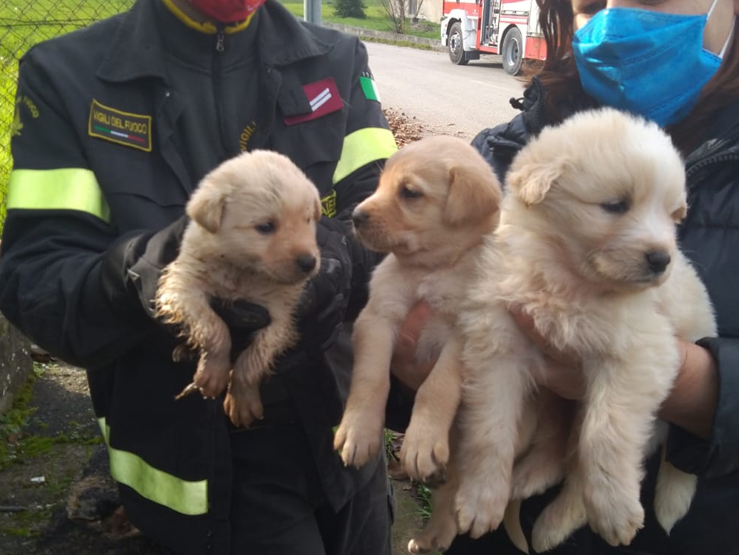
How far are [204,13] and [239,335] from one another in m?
0.94

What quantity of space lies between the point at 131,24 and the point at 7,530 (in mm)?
2598

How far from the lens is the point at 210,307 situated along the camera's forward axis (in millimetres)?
2222

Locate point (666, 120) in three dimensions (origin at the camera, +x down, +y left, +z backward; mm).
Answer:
(-455, -861, -2387)

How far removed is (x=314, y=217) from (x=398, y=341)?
0.43 m

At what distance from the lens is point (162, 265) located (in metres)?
1.95

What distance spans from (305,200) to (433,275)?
46cm

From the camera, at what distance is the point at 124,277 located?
1986 mm

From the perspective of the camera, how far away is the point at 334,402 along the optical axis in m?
2.38

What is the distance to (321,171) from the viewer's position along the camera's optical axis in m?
2.55

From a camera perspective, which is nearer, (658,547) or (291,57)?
(658,547)

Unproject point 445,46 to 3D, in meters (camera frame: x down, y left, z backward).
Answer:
(-9.79, -3.24, -35.24)

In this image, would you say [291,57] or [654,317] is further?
[291,57]

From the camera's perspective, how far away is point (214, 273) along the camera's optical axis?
229 centimetres

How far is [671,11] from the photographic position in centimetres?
225

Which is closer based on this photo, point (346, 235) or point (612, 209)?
point (612, 209)

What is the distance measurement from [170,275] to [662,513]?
1.39m

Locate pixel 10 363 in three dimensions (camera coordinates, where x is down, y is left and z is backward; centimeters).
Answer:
(49, 204, -472)

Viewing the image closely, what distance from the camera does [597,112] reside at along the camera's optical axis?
2.27 meters

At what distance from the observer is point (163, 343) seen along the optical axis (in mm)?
2284

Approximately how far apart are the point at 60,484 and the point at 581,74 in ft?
10.6
